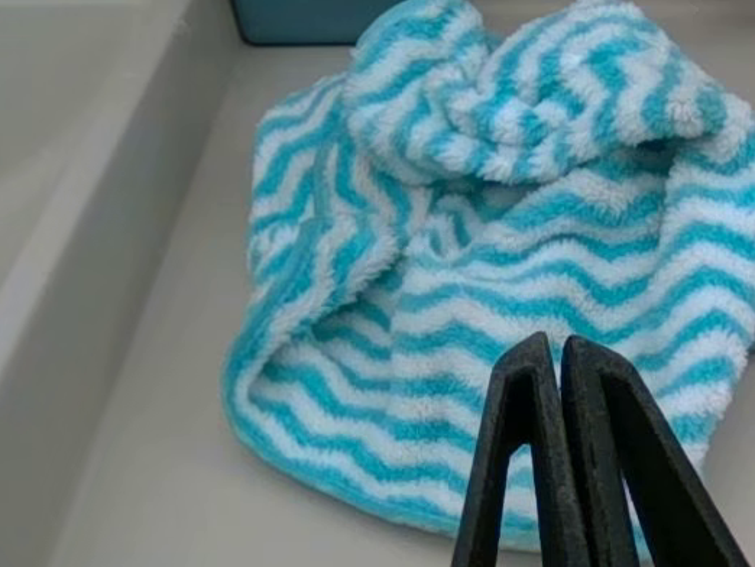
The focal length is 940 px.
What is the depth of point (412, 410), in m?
0.318
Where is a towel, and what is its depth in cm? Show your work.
Pixel: (522, 242)
Opposite edges: (275, 467), (720, 86)
Apparent span = √((720 − 275)² + (467 − 86)²) = 586 px
Real span ≈ 19.0 cm
Depth = focal length × real span ÷ apparent span = 940 × 19.0 ÷ 586 = 30.5 cm
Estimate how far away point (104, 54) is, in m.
0.434
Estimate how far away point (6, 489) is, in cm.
26.8
